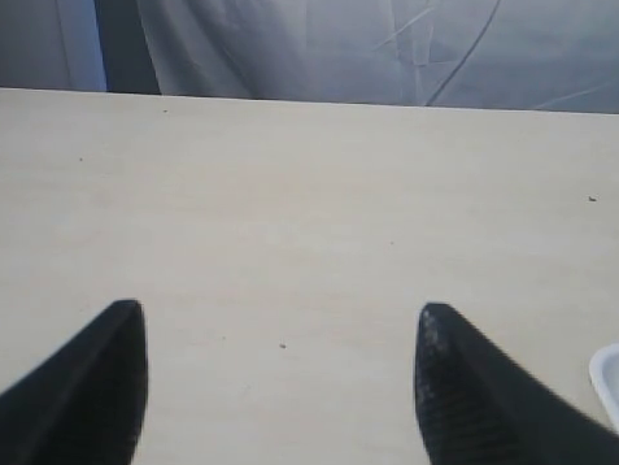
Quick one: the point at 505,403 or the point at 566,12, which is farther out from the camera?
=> The point at 566,12.
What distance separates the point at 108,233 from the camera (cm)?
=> ~46.2 cm.
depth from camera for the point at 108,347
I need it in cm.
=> ~9.6 cm.
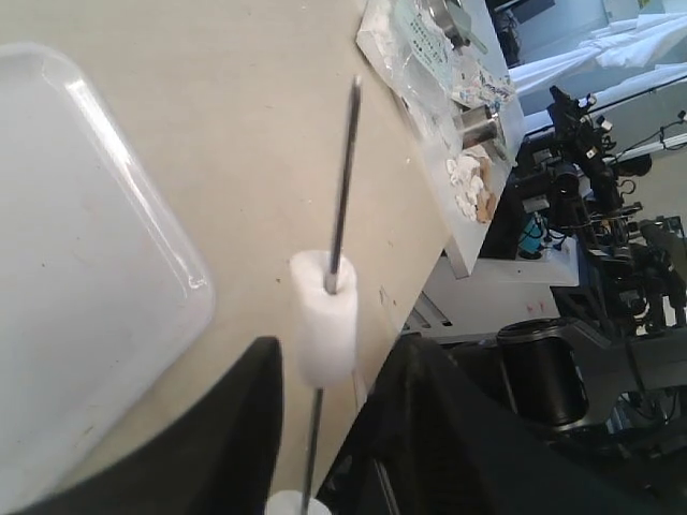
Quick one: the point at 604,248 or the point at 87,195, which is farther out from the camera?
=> The point at 604,248.
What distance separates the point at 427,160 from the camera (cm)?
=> ~88.6 cm.
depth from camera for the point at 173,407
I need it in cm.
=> ~31.5 cm.
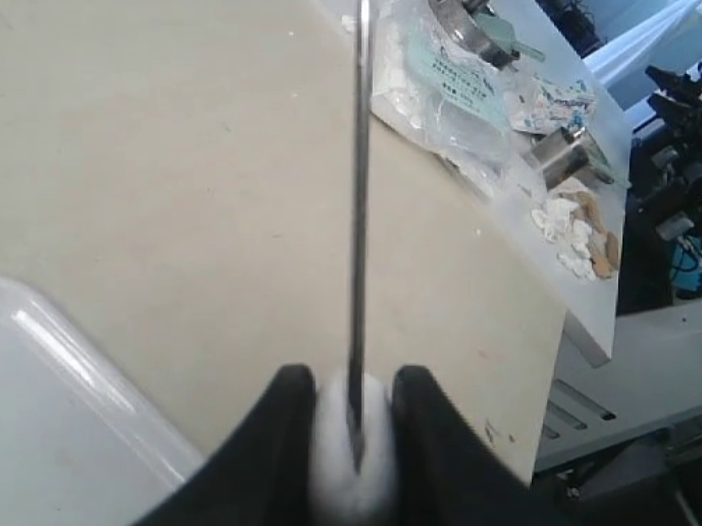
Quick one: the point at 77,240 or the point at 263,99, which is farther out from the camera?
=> The point at 263,99.
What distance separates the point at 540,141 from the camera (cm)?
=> ~103.1 cm.
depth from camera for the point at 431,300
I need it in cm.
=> ~62.7 cm.
